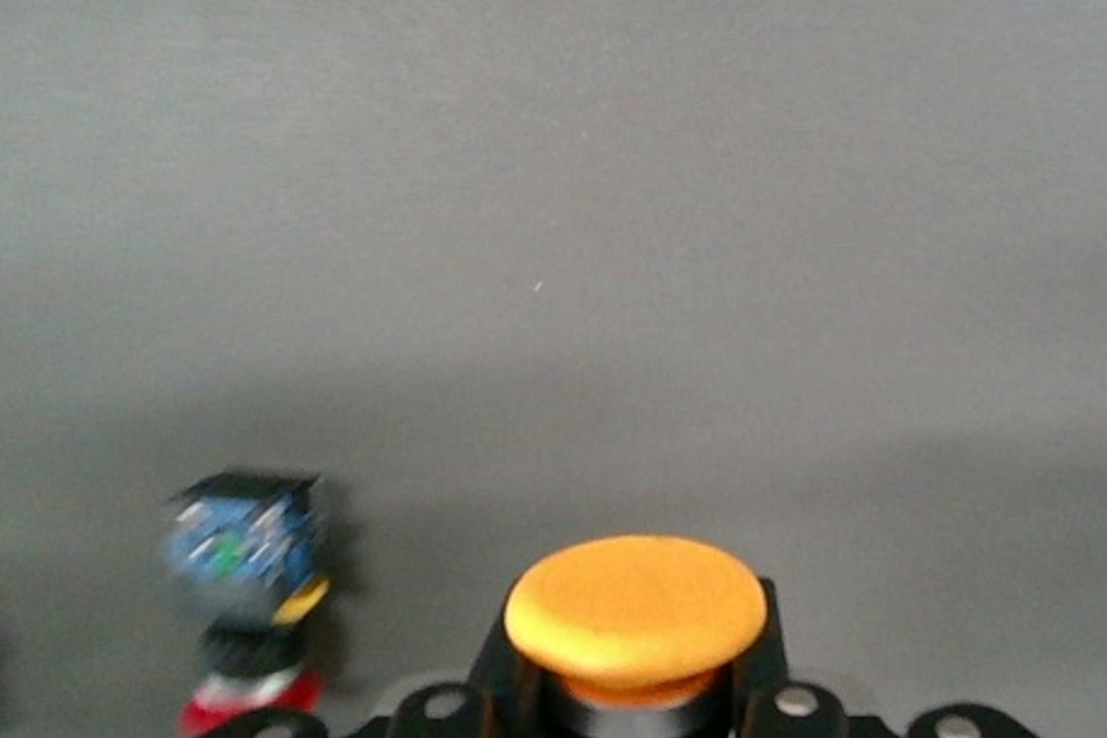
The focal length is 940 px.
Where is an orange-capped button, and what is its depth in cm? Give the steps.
Location: (633, 613)
Endpoints: (525, 653), (749, 572)
Span in the image = sqrt((749 - 525)^2 + (653 - 572)^2) = 238 px
True span ≈ 3.6 cm
Depth = focal length * true span / span in the image = 940 * 3.6 / 238 = 14.2 cm
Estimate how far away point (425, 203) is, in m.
0.286
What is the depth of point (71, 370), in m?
0.305
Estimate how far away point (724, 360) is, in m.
0.288
